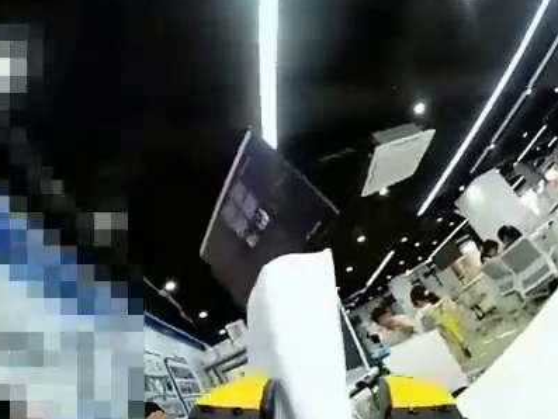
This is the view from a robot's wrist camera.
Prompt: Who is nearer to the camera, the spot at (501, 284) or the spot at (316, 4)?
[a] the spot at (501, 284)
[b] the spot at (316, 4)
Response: b

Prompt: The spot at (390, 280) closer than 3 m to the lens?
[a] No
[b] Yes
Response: a

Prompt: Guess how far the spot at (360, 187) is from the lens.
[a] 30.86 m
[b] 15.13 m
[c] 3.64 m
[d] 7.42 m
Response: c

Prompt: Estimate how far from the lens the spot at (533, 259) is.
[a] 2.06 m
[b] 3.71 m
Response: a

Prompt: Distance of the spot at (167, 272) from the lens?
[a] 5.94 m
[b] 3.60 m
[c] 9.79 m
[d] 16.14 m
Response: b

